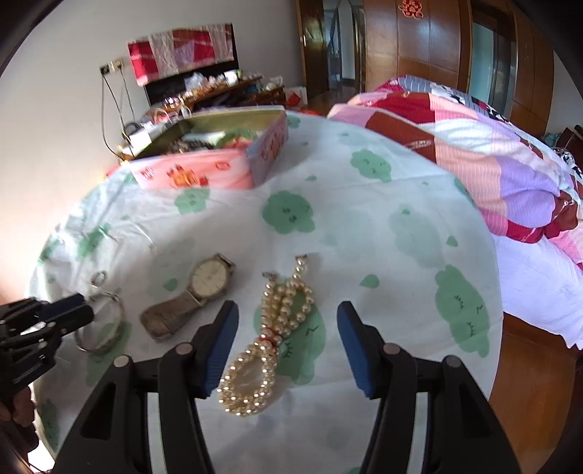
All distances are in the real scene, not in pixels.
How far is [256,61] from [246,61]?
0.164 metres

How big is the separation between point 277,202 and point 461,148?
49.2cm

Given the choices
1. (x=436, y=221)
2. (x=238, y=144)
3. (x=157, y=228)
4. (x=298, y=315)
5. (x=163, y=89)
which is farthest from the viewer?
(x=163, y=89)

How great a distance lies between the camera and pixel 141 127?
1.147m

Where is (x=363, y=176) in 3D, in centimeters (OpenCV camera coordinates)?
(8.6, -7.9, 22.2)

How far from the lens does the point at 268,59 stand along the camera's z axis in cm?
179.4

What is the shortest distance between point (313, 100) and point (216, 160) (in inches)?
124.69

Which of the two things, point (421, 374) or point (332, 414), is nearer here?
point (421, 374)

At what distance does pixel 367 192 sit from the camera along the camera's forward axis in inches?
8.00

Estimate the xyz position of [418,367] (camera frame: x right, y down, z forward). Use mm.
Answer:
(50, 44, 63)

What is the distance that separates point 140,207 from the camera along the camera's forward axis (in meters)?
0.241

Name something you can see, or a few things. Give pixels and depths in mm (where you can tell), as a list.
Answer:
- watch (204, 288): 151 mm
- patchwork quilt (491, 154)
- pearl necklace (280, 327)

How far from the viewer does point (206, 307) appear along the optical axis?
14.7cm

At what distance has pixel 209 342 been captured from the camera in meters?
0.079

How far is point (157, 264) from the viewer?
0.584 feet

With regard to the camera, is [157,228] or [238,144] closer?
[157,228]

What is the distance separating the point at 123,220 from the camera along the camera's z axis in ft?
0.749

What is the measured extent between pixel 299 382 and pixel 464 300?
4.84 inches
